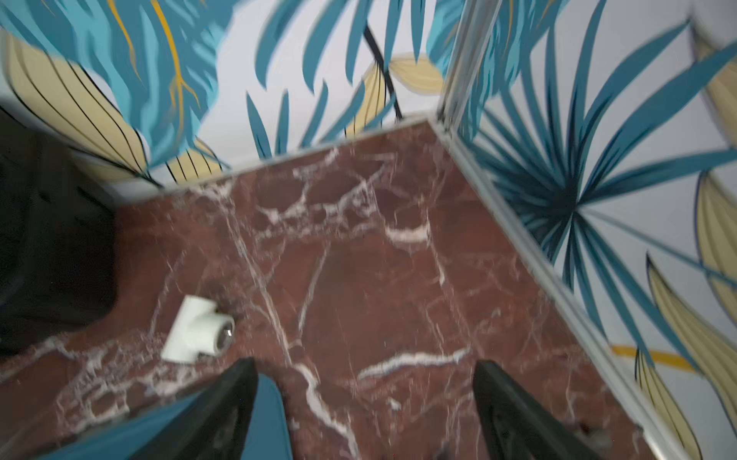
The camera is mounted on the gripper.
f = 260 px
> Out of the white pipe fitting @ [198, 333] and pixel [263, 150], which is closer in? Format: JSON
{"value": "white pipe fitting @ [198, 333]"}
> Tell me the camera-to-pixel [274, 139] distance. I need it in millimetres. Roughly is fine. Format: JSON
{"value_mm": 436}
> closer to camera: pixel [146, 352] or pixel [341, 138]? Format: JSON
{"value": "pixel [146, 352]"}
